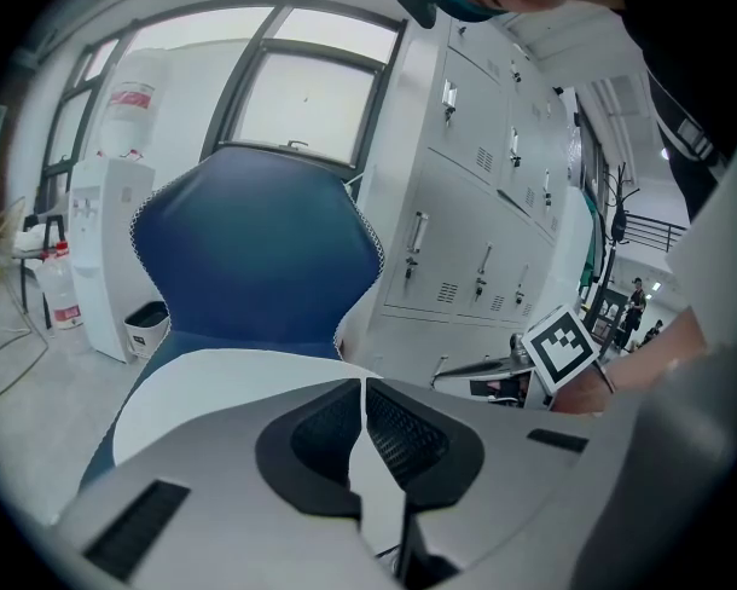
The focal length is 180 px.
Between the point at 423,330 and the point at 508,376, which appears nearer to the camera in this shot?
the point at 508,376

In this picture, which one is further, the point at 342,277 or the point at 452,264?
the point at 452,264

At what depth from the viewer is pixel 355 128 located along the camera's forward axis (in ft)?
3.019

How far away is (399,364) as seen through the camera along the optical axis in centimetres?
63.3

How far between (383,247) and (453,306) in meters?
0.325

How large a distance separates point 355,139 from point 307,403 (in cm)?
135.8

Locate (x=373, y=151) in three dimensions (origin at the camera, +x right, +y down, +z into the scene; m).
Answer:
(0.037, -0.849, 0.914)

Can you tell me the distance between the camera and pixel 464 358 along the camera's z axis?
0.743 metres

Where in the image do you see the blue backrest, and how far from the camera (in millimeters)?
(261, 249), 301 millimeters

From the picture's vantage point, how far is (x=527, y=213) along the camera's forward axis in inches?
22.54

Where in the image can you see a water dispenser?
[104,224]

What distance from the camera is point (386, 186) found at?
56.4 cm

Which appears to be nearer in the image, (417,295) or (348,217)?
(348,217)

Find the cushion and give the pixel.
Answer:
(218, 381)

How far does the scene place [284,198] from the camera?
305 mm

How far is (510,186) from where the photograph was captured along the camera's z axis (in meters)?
0.508

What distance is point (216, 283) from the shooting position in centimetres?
28.1

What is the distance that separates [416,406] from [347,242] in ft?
1.076

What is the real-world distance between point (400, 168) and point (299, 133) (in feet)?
2.912

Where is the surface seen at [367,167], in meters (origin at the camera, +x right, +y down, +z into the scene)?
(0.000, -0.754, 0.947)
